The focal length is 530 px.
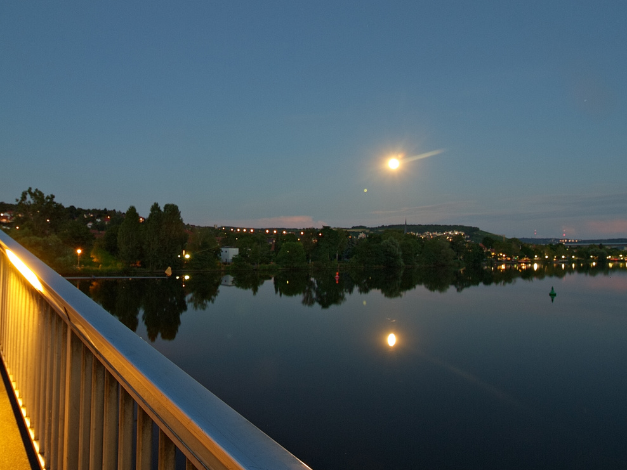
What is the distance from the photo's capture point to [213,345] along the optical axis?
44.2 metres

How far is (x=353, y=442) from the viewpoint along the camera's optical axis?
80.9 feet

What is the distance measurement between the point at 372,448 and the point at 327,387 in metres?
9.41

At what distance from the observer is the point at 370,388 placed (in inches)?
1288

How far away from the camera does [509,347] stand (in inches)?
1664

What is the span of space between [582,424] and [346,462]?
41.4ft

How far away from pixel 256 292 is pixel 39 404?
71523mm

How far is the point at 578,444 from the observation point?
23983 mm

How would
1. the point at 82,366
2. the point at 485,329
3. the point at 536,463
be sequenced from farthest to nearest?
1. the point at 485,329
2. the point at 536,463
3. the point at 82,366

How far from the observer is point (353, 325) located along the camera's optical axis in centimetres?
5204

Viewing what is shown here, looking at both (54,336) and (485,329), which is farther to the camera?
(485,329)

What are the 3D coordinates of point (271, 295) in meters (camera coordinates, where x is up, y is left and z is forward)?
(-8.25, 5.67, 71.38)

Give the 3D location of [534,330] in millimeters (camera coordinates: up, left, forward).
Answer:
(-8879, -20389, 48126)

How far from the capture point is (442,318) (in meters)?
55.9

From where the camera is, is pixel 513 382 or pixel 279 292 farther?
pixel 279 292

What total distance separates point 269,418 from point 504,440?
467 inches

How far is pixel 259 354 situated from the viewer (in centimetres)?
4130

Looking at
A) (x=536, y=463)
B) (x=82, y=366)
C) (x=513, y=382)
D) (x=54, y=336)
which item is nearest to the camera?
(x=82, y=366)

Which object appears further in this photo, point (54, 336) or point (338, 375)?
point (338, 375)

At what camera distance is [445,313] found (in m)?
58.7

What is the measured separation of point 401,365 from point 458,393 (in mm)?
6551

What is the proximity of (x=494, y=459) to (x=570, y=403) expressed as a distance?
887cm

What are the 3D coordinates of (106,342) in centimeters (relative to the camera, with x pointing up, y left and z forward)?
(-29, 55, 140)
